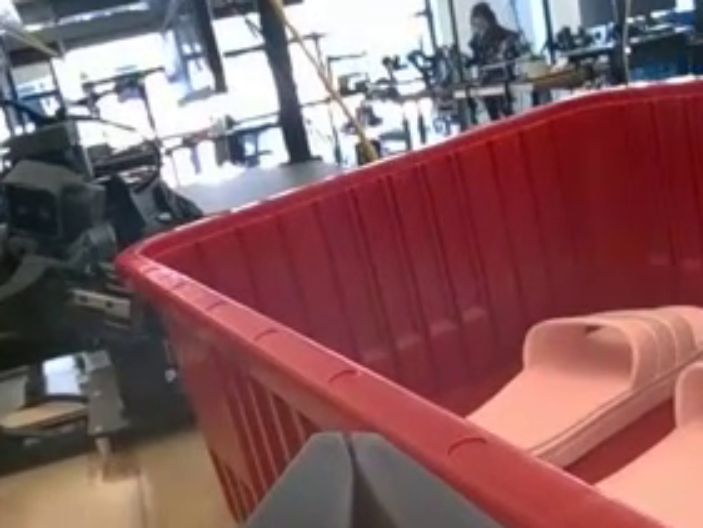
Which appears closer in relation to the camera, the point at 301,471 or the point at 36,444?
the point at 301,471

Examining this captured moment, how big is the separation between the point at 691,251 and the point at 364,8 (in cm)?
569.4

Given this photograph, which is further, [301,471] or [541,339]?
[541,339]

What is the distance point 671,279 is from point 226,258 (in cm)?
39.4

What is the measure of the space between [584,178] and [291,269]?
27.0 centimetres

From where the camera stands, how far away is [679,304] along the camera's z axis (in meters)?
0.734

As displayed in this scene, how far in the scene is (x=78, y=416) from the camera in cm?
78.5

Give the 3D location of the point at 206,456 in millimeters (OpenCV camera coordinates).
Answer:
(-126, 166, 681)

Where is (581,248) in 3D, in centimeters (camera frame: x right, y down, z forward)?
(19.8, -1.2, 72.7)

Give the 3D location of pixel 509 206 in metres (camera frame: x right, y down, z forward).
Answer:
(0.131, -0.047, 0.702)

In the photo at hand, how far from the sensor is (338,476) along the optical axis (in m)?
0.088

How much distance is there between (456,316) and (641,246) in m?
0.185

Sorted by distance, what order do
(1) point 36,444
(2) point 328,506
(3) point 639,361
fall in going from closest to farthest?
(2) point 328,506 → (3) point 639,361 → (1) point 36,444

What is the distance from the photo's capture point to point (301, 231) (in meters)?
0.641

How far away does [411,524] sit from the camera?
0.250ft

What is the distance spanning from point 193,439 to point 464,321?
0.865ft

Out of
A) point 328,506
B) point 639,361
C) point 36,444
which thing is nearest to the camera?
point 328,506

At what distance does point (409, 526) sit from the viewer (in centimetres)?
7.6

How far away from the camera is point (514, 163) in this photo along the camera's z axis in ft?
2.295

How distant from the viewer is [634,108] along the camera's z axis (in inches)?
28.77

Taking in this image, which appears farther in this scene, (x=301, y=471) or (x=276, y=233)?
(x=276, y=233)

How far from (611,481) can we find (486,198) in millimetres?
280

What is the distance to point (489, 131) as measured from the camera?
2.267 feet
